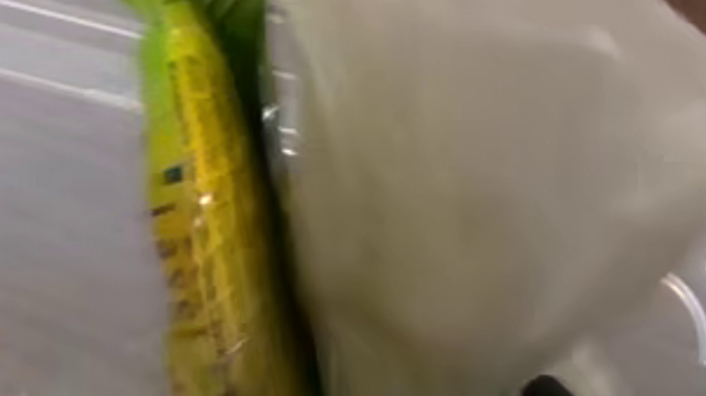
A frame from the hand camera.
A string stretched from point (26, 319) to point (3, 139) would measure 5.1 cm.
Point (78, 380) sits 21.4 cm from the camera.
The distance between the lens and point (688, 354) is 21.7 cm.
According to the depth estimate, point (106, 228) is 21.8 cm from the camera.
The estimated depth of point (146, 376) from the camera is 21.4 cm.
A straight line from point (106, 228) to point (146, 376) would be 4.2 cm long.
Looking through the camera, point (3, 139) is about 21.9 cm away.
